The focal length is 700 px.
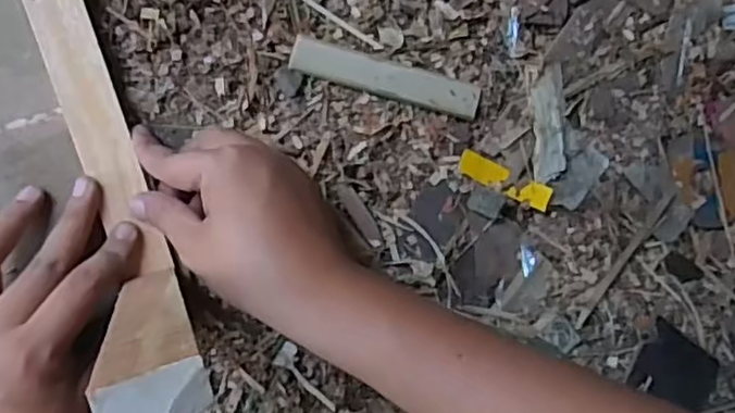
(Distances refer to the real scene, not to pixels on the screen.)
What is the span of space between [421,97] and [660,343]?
0.737 feet

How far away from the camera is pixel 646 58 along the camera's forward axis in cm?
49.5

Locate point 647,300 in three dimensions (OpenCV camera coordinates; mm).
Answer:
(195, 66, 485)

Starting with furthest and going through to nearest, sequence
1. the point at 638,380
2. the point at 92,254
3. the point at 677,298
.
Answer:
the point at 677,298 > the point at 638,380 > the point at 92,254

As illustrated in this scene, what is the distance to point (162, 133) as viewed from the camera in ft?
1.43

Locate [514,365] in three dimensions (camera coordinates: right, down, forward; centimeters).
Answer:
(6.9, 7.5, 32.7)

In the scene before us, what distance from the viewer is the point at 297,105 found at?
0.45m

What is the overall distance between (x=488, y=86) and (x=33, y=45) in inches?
11.25

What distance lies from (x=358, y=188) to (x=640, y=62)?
0.729 ft

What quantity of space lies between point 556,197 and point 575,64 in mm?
96

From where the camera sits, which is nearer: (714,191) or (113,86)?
(113,86)

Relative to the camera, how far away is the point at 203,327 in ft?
1.43

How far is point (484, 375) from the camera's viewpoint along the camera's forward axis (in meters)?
0.32

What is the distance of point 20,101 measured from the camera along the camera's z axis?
412 millimetres

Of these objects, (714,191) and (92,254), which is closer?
(92,254)

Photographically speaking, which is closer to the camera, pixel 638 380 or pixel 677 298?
pixel 638 380

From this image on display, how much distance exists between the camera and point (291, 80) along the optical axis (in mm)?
448

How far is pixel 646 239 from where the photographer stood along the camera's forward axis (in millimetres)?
483

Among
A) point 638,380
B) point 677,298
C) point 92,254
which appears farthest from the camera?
point 677,298

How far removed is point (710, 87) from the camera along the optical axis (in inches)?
19.78

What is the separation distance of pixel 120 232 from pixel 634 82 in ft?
1.18

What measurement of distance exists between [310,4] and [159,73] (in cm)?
10.8

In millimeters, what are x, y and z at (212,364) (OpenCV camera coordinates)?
(-97, 99, 434)
